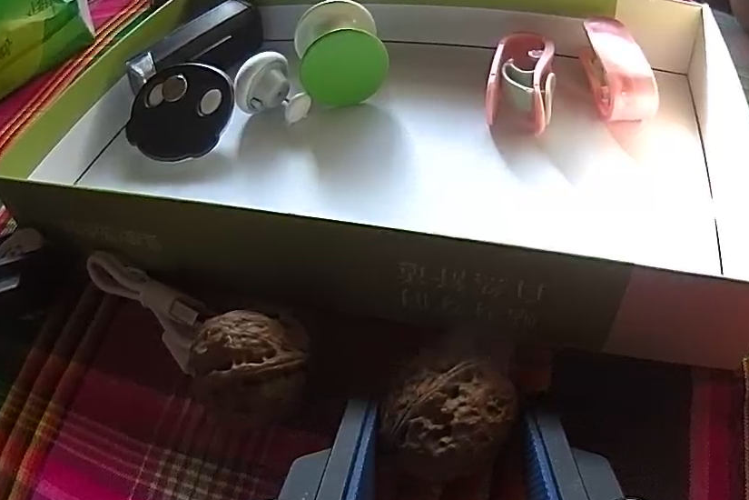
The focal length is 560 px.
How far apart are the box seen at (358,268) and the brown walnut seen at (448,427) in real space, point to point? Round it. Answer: Approx. 0.04 m
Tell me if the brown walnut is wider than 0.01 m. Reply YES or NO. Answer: YES
